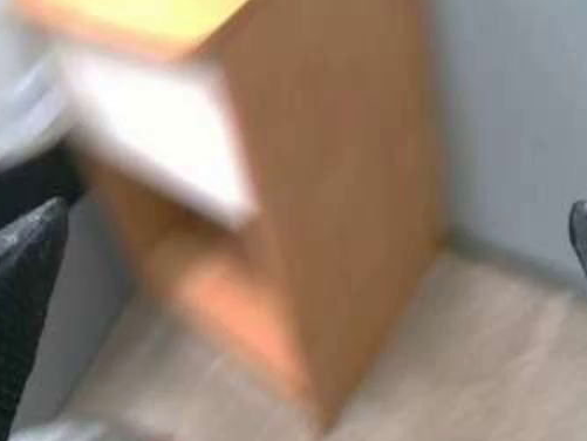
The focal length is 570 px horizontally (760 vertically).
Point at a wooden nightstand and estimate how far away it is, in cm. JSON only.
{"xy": [250, 75], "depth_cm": 50.6}
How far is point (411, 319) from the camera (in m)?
0.813
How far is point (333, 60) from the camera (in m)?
0.583
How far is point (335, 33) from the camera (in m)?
0.575
